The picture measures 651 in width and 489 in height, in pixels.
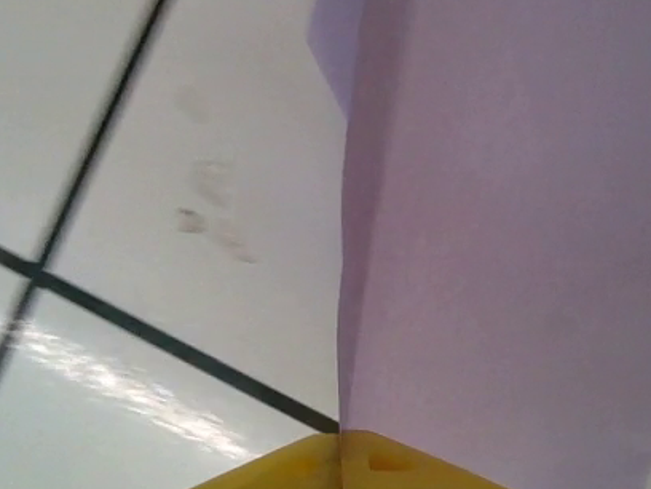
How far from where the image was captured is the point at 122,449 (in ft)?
0.47

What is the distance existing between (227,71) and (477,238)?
0.07 meters

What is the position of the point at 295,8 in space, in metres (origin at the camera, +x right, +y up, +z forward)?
(-0.006, 0.050, 0.134)

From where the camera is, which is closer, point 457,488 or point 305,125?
point 457,488

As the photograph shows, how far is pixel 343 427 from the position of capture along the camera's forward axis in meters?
0.14

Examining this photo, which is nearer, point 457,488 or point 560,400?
point 457,488

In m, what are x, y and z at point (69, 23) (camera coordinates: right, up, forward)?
(-0.057, 0.049, 0.138)

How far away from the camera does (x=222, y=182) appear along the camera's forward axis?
5.42 inches

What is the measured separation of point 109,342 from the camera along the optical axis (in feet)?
0.47

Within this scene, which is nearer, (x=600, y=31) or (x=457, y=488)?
(x=457, y=488)

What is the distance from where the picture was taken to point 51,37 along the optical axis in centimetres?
13.8

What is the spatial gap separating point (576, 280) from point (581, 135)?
0.03 meters

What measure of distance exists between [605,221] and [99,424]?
0.393ft

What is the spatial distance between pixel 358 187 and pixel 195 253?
0.127ft

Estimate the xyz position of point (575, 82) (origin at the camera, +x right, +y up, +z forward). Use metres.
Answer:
(0.052, 0.034, 0.130)

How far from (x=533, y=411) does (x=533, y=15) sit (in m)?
0.08

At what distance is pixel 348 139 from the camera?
0.14 m

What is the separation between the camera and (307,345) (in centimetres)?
13.9

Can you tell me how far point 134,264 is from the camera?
140 mm

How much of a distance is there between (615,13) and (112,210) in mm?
115

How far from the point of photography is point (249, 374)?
0.460ft
